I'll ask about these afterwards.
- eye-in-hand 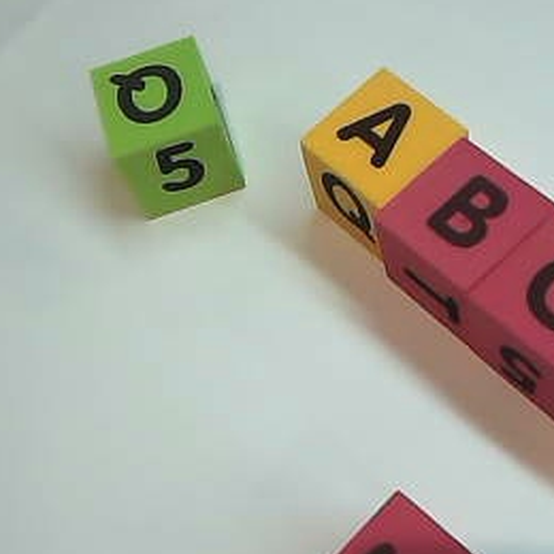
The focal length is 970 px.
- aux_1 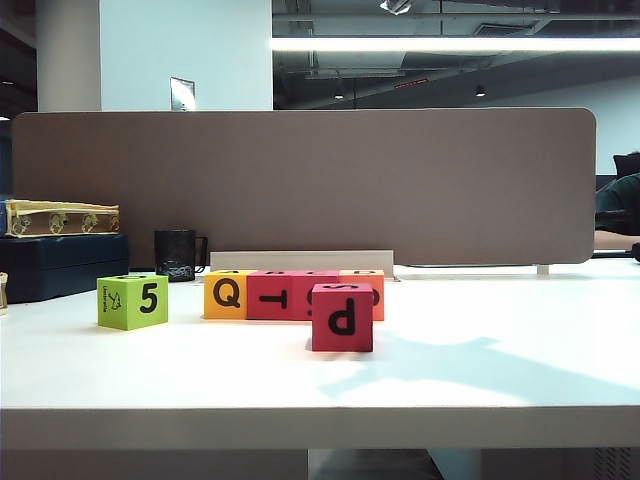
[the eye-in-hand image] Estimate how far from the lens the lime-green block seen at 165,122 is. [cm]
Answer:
41.7 centimetres
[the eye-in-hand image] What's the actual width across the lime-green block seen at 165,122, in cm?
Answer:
5.1 centimetres
